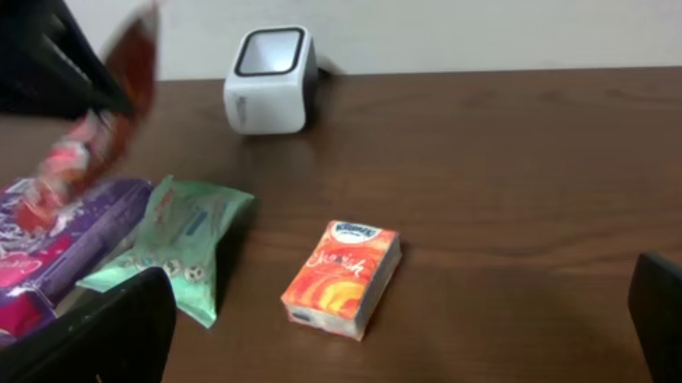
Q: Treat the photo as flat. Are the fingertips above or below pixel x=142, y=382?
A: Above.
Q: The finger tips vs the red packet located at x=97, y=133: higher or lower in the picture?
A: Lower.
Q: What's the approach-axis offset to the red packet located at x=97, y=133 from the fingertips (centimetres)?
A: 17.1 centimetres.
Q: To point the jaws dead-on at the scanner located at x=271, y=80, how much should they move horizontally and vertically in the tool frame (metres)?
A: 0.129 metres left / 0.071 metres down.
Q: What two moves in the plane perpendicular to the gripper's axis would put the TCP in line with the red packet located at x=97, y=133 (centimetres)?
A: 17.7 centimetres left / 3.7 centimetres down.
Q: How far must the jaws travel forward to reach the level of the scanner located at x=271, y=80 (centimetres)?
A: 38.3 centimetres.
